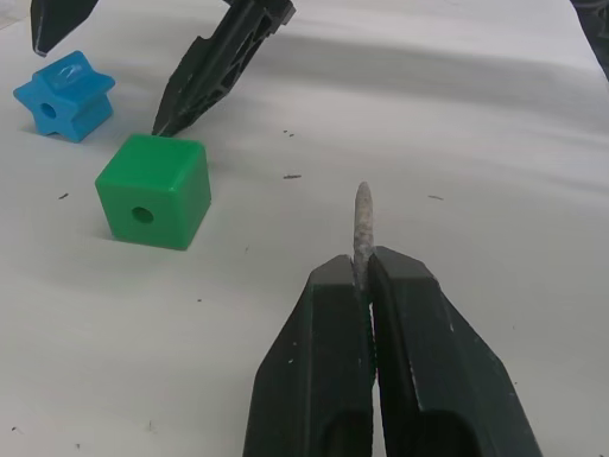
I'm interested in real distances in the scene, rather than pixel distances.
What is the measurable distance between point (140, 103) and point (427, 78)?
6.56 inches

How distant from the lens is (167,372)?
137 mm

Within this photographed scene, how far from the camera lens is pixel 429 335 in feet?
0.224

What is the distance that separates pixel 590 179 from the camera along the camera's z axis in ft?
0.704

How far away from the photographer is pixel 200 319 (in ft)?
0.496

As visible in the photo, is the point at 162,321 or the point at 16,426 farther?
the point at 162,321

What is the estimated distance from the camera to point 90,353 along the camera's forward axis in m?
0.142

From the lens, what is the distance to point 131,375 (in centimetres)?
13.6

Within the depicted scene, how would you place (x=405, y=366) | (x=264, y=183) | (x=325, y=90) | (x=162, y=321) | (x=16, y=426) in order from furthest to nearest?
(x=325, y=90), (x=264, y=183), (x=162, y=321), (x=16, y=426), (x=405, y=366)

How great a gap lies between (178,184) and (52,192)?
7.3 centimetres

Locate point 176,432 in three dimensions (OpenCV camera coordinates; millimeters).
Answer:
(-34, 54, 124)

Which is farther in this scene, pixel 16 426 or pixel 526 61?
pixel 526 61

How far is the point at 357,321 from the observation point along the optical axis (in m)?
0.071

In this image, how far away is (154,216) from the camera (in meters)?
0.163

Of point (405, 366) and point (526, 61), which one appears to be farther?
point (526, 61)

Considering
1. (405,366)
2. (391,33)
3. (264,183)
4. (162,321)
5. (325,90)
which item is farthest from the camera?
(391,33)

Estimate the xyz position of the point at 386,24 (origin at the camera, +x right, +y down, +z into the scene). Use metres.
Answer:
(0.061, -0.151, 0.343)

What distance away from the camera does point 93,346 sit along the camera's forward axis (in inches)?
5.64

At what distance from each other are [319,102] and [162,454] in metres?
0.189

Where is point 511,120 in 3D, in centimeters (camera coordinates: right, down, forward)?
(11.3, -5.9, 25.1)

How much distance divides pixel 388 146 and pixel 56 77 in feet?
0.503

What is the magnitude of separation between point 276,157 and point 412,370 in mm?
166

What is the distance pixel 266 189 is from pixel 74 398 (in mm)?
106
